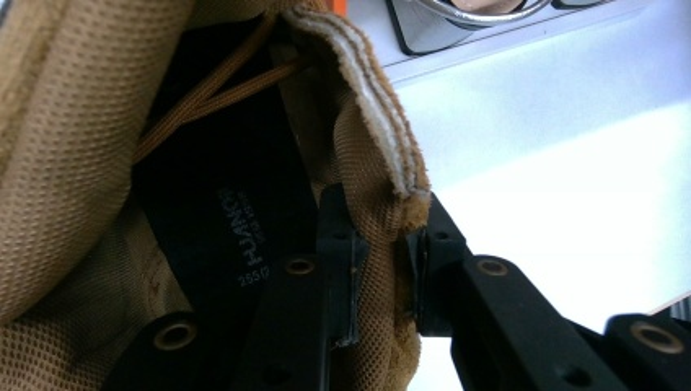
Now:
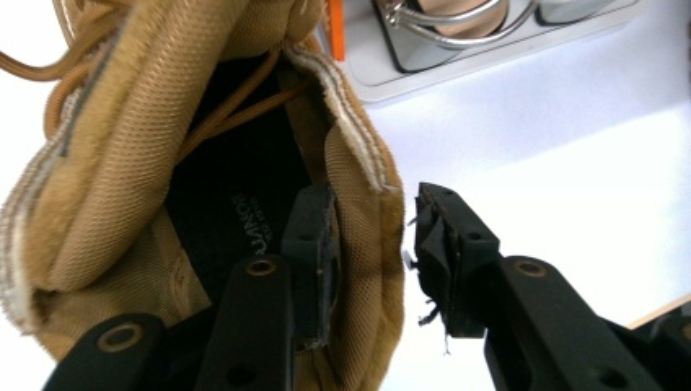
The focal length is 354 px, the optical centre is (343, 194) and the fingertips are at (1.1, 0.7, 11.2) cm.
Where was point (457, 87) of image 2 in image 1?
[465, 73]
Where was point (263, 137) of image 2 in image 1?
[254, 122]
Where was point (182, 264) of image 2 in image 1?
[159, 267]
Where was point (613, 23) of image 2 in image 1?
[628, 9]
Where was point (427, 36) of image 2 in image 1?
[444, 10]
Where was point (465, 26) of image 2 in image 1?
[483, 3]
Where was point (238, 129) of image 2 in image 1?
[224, 111]
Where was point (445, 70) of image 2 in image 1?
[454, 54]
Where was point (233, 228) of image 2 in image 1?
[220, 226]
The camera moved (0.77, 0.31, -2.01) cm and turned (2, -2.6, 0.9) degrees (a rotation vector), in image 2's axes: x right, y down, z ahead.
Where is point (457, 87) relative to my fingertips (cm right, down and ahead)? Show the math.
Same point in image 1: (465, 73)
Lens distortion: small
Corrected for the turn = (465, 73) rotated by (-2, 2.6, -0.9) degrees = (480, 83)
Shift in x = 480 - 457 = 23 px
Pixels from centre = 480 - 343 = 137 px
Depth = (focal length * move right - pixels from centre * move ahead) / shift = (354 * 0.77 - 137 * (-2.01)) / 23 = (272.58 - (-275.37)) / 23 = 547.95 / 23 = 23.8 cm
Right of the camera = (x - centre x) * depth / focal length = (457 - 343) * 23.8 / 354 = 7.7 cm
Down from the camera = (y - centre y) * depth / focal length = (87 - 194) * 23.8 / 354 = -7.2 cm
From the fingertips = (right, down, depth) - fingertips = (7.7, -7.2, 23.8) - (1.1, 0.7, 11.2) = (6.6, -7.9, 12.6) cm
Between the fingers? no
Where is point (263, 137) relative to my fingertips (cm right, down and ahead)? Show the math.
Same point in image 1: (254, 122)
Lens distortion: small
Corrected for the turn = (254, 122) rotated by (-2, 2.6, -0.9) degrees = (270, 137)
Shift in x = 270 - 263 = 7 px, too small to triangulate
Estimated depth: about 17.6 cm
Right of the camera = (x - centre x) * depth / focal length = (263 - 343) * 17.6 / 354 = -4.0 cm
Down from the camera = (y - centre y) * depth / focal length = (137 - 194) * 17.6 / 354 = -2.8 cm
From the fingertips = (right, down, depth) - fingertips = (-4.0, -2.8, 17.6) - (1.1, 0.7, 11.2) = (-5.1, -3.5, 6.4) cm
Between the fingers? no
